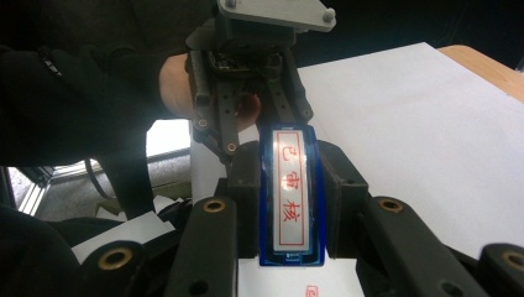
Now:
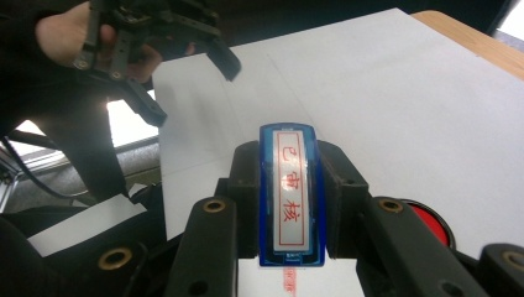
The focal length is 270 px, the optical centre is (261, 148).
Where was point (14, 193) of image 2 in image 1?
[45, 196]
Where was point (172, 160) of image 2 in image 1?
[202, 182]
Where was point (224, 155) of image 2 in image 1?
hidden
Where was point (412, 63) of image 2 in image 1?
[439, 99]
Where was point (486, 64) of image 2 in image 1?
[517, 104]
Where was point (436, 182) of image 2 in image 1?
[462, 224]
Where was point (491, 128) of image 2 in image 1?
[522, 171]
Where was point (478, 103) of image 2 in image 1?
[508, 144]
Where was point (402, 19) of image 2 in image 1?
[429, 53]
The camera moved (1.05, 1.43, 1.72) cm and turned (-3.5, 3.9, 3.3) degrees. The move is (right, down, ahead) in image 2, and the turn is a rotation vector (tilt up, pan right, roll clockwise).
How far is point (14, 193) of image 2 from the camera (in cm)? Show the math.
In image 1: (45, 196)
Lens distortion: small
Without the rotation = (45, 196) rotated by (3.5, -3.9, -3.3) degrees = (19, 195)
Shift in x = 19 − 14 = 5 px, too small to triangulate
Depth by eye ≈ 126.6 cm
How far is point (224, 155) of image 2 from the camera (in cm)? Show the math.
In image 1: hidden, so can't triangulate
Depth by eye ≈ 32.9 cm
